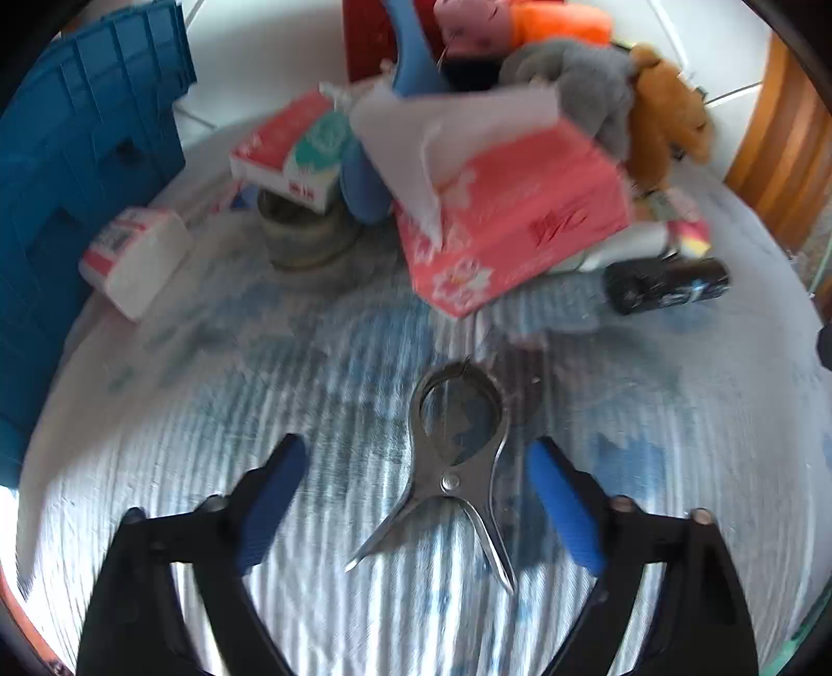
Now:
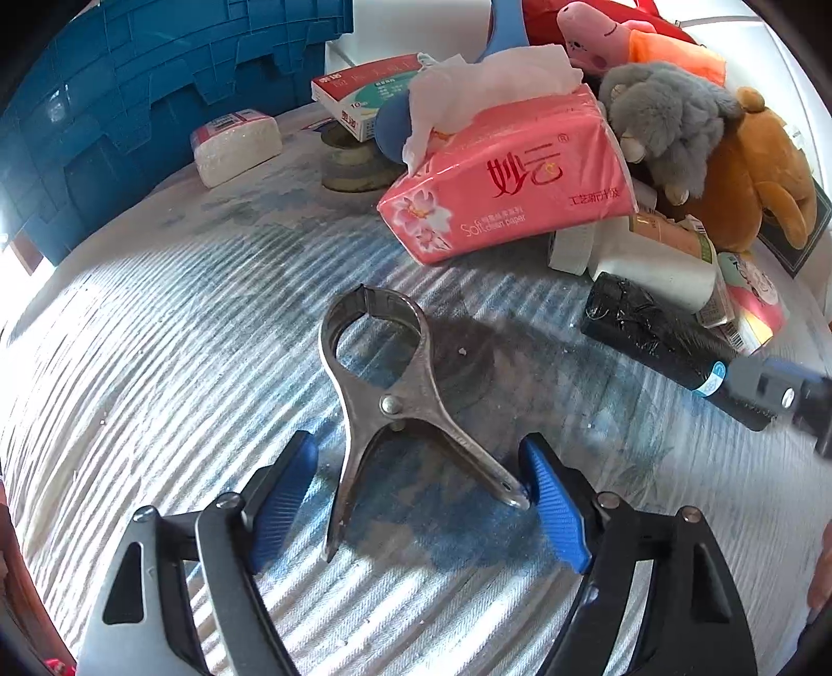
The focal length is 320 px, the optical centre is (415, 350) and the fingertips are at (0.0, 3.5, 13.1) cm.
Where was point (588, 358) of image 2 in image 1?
[609, 335]
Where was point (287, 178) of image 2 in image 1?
[229, 275]
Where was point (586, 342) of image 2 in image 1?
[601, 323]
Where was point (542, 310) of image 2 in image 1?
[561, 314]
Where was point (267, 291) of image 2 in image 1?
[325, 417]
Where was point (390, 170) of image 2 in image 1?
[355, 228]
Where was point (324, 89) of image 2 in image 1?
[253, 161]
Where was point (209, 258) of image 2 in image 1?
[213, 409]
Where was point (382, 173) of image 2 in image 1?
[348, 235]
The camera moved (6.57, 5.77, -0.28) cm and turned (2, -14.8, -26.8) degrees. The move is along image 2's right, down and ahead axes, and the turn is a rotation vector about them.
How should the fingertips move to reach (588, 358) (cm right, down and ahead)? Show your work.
Same point in image 1: (609, 335)
Lens distortion: too large to triangulate
Depth by eye ≈ 14.0 cm
Right of the camera ≈ 8.5 cm
Down from the camera ≈ 0.4 cm
From the fingertips = (right, down, depth) - fingertips = (8.5, 0.4, 14.0) - (0.0, 3.5, 13.1) = (8.5, -3.1, 0.9) cm
Would the fingertips close on that exact spot? no
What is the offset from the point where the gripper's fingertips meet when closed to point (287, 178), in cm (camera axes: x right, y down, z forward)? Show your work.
Same point in image 1: (229, 275)
Lens distortion: too large to triangulate
Depth by eye ≈ 23.5 cm
Right of the camera ≈ -11.2 cm
Down from the camera ≈ -15.1 cm
From the fingertips = (right, down, depth) - fingertips = (-11.2, -15.1, 23.5) - (0.0, 3.5, 13.1) = (-11.2, -18.6, 10.4) cm
Would the fingertips close on that exact spot? no
